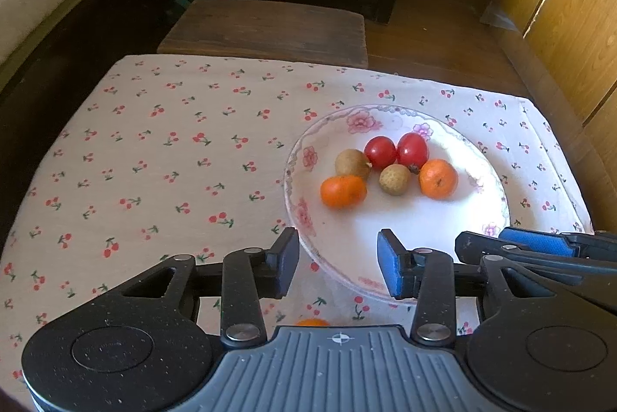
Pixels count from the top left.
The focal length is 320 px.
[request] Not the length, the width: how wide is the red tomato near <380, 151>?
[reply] 25 mm wide.
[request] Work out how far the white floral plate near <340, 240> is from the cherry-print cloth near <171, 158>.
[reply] Around 164 mm, point to point.
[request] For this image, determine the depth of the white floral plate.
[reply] The camera is 234 mm from the white floral plate.
